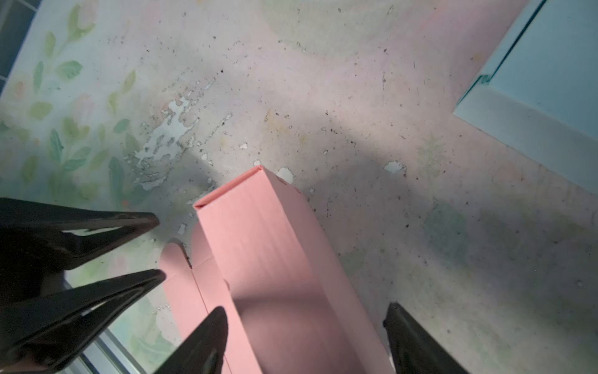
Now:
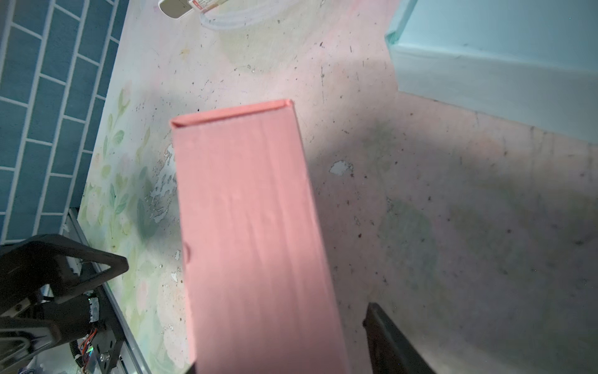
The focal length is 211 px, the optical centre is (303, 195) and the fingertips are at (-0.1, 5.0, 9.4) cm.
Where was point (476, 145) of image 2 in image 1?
[504, 169]
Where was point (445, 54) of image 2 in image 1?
[521, 105]
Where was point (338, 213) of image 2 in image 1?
[388, 206]
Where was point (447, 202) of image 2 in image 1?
[479, 207]
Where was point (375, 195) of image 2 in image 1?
[424, 195]
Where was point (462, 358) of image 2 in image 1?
[476, 315]
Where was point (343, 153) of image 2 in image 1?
[398, 155]
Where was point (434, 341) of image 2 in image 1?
[458, 305]
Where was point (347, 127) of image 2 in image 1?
[404, 133]
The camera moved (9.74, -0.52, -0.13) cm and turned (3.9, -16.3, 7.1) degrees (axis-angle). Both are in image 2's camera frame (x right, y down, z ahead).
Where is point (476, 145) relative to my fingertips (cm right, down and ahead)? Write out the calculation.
Match in image 1: (504, 169)
Lens distortion: small
Without the rotation = (504, 169) rotated by (-3.9, 16.3, -7.1) degrees = (655, 136)
Shift in x = 655 - 476 = 179 px
Pixels from centre = 655 - 303 = 352 px
Depth = (focal length · move right - pixels from centre · move ahead) / shift = (211 · 9.74 - 352 · (-0.13)) / 179 = (2055.14 - (-45.76)) / 179 = 2100.9 / 179 = 11.7 cm
Right of the camera = (x - centre x) · depth / focal length = (476 - 303) · 11.7 / 211 = 9.6 cm
Down from the camera = (y - centre y) · depth / focal length = (145 - 195) · 11.7 / 211 = -2.8 cm
Offset = (right, down, depth) - fingertips = (9.6, -2.8, 11.7) - (-0.1, 5.0, 9.4) = (9.7, -7.8, 2.3) cm
Between the fingers? no
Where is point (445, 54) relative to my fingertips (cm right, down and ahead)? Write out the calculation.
Match in image 1: (521, 105)
Lens distortion: small
Without the rotation = (521, 105) rotated by (-3.9, 16.3, -7.1) degrees = (666, 44)
Shift in x = 666 - 445 = 221 px
Pixels from centre = 666 - 303 = 363 px
Depth = (focal length · move right - pixels from centre · move ahead) / shift = (211 · 9.74 - 363 · (-0.13)) / 221 = (2055.14 - (-47.19)) / 221 = 2102.33 / 221 = 9.5 cm
Right of the camera ≈ 6.4 cm
Down from the camera ≈ -6.0 cm
Offset = (right, down, depth) - fingertips = (6.4, -6.0, 9.5) - (-0.1, 5.0, 9.4) = (6.5, -11.0, 0.1) cm
Between the fingers? no
